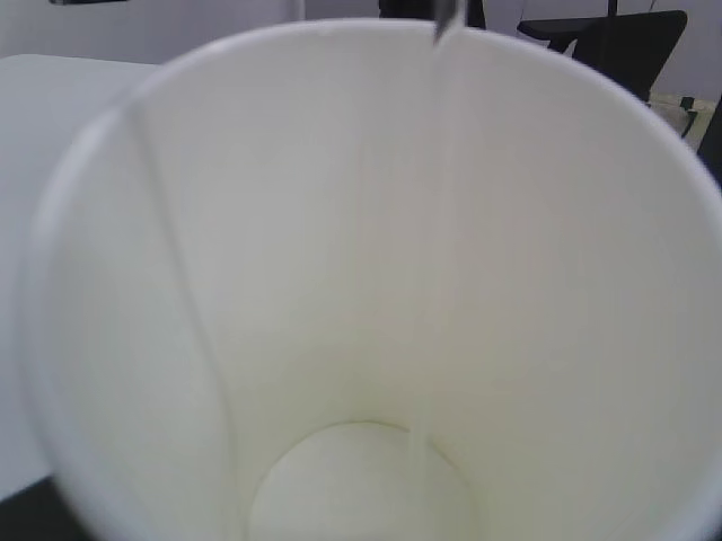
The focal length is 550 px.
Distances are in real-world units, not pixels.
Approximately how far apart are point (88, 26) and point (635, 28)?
37.35 inches

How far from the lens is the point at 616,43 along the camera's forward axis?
1084 millimetres

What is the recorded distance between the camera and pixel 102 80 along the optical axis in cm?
58.5

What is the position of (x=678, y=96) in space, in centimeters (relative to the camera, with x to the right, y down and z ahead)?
(114.0, -56.2, 201.3)

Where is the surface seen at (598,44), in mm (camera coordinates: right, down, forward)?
(451, -396, 1064)

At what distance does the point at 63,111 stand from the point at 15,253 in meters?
0.22

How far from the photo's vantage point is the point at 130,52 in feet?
2.71

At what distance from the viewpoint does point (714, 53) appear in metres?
1.87

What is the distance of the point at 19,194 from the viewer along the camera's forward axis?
41.6 cm

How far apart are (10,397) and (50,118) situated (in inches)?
12.89

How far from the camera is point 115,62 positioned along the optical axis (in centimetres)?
62.6

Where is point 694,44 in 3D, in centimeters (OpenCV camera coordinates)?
(111.2, -69.6, 186.8)

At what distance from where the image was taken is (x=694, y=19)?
1.81 m

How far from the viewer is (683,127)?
200.3 centimetres

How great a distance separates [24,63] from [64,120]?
159mm

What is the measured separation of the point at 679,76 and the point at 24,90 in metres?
2.07

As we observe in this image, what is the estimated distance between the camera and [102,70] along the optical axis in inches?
23.88
